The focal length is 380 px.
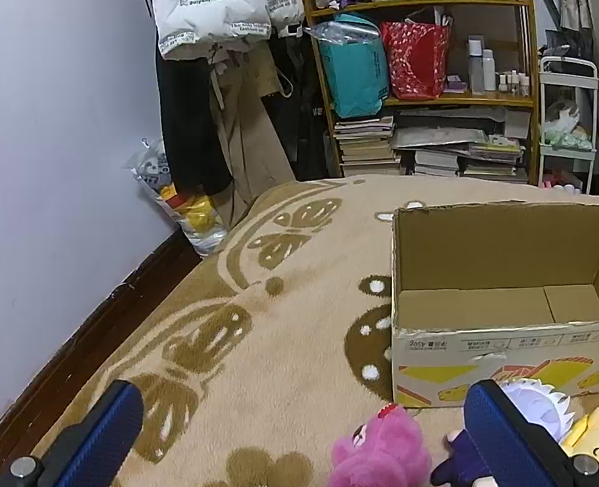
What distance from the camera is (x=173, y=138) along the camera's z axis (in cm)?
110.9

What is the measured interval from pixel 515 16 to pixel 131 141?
1.385 meters

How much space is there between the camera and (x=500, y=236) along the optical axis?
1.099ft

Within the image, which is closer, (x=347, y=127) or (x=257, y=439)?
(x=257, y=439)

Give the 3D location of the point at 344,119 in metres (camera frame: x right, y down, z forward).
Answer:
(0.145, -0.407, 1.203)

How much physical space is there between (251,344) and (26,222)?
0.900 m

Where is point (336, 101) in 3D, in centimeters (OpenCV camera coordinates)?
(11.4, -44.8, 114.6)

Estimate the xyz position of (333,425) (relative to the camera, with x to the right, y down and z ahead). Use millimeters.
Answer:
(29, 155, 299)

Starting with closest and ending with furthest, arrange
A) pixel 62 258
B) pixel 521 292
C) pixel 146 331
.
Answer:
pixel 521 292 < pixel 146 331 < pixel 62 258

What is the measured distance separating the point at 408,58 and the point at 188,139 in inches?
28.01

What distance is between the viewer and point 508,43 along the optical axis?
1.052m

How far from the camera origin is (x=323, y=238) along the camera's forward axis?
1.749 feet

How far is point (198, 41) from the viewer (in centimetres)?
80.4

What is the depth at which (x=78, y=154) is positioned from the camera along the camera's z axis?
1.022 meters

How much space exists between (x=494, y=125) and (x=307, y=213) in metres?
0.871

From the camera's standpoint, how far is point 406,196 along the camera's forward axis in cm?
59.6

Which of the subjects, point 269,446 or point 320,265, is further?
point 320,265

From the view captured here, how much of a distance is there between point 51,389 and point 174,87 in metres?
0.995

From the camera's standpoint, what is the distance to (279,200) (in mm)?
712

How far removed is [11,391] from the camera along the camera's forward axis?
836 mm

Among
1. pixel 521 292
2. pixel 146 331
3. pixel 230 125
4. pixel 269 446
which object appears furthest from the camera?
pixel 230 125

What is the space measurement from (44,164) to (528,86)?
4.849 feet

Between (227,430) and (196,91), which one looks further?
(196,91)
